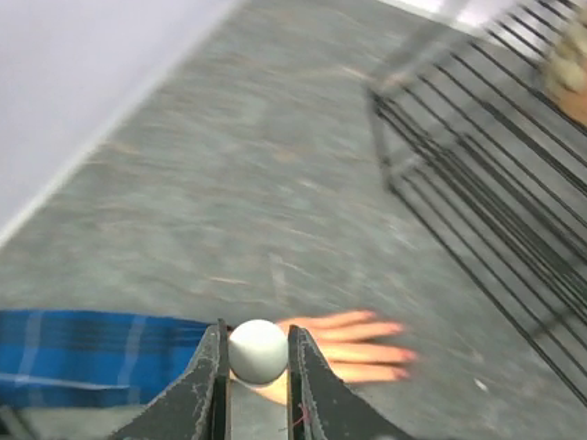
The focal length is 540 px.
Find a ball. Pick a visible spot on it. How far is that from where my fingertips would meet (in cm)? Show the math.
Where the fingertips would meet: at (263, 339), depth ≈ 14.9 cm
Ball: at (259, 342), depth ≈ 13.1 cm
Ahead = object depth - fingertip depth = 13.1 - 14.9 = -1.8 cm
Right of the fingertips ≈ -0.1 cm
Down from the fingertips ≈ -0.2 cm
Straight-line distance = sqrt(ahead^2 + right^2 + down^2) = sqrt((-1.8)^2 + (-0.1)^2 + (-0.2)^2) = 1.8 cm
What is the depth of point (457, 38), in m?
0.673
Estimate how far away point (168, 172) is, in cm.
72.6
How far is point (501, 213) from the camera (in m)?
0.555
